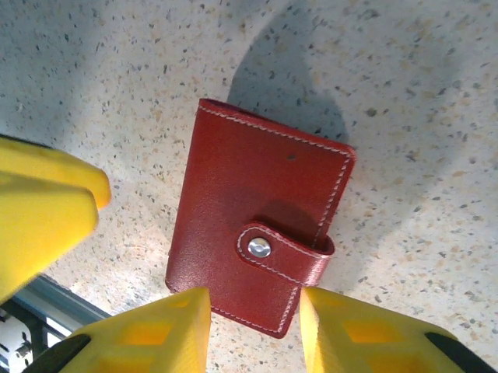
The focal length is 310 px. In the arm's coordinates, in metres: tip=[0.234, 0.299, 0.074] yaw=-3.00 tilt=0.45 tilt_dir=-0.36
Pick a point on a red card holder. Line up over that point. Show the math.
Red card holder: pixel (265, 182)
Where the gripper would land: (291, 248)
Gap right in the image ~ -0.012 m
Gap up in the image ~ 0.028 m
Image right, in the arm's axes = (cos(yaw), sin(yaw)) = (cos(-3.00), sin(-3.00)) = (-0.990, -0.141)
Image up, in the arm's axes = (-sin(yaw), cos(yaw)) = (0.141, -0.990)
Move = gap right * image right + gap up * image up = -0.012 * (-0.990, -0.141) + 0.028 * (0.141, -0.990) = (0.016, -0.026) m
New position = tip + move = (0.234, 0.299) + (0.016, -0.026) = (0.250, 0.273) m
Length of the move = sqrt(0.016**2 + (-0.026)**2) = 0.031 m
Lined up before moving (within 0.02 m)? 0.031 >= 0.02, so no
